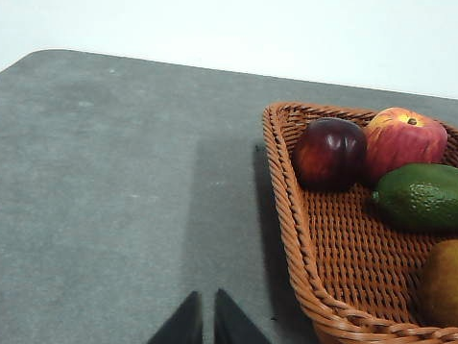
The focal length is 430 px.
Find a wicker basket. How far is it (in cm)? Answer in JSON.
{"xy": [318, 283], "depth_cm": 21.4}
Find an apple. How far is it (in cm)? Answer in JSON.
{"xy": [404, 138], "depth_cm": 36.6}
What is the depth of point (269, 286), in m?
0.297
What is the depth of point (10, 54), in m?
0.697
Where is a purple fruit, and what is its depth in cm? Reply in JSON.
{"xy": [329, 152], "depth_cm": 36.6}
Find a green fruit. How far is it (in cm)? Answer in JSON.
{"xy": [428, 196], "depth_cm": 32.7}
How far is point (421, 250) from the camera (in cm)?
33.7
